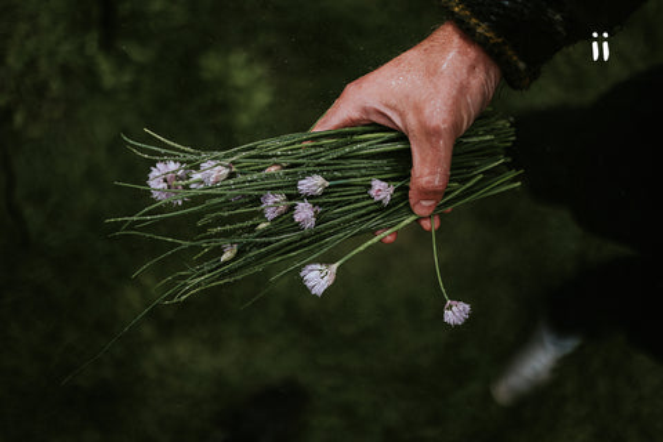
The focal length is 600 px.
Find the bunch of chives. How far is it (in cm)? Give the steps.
Location: (299, 198)
Opposite edges: (122, 231), (506, 159)
Apparent span = √((506 - 122)² + (231 - 159)²) = 391 px
Actual span ≈ 28.4 cm
Distance from the camera = focal length · actual span / apparent span = 600 · 28.4 / 391 = 43.6 cm
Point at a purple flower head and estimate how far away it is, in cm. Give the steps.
Location: (166, 180)
Opposite edges: (162, 199), (171, 160)
Apparent span = √((171 - 162)² + (199 - 160)²) = 40 px
Actual span ≈ 2.8 cm
Distance from the camera = focal length · actual span / apparent span = 600 · 2.8 / 40 = 42.0 cm
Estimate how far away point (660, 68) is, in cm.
62.1
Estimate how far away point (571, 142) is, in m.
0.65
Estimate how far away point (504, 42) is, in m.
0.42
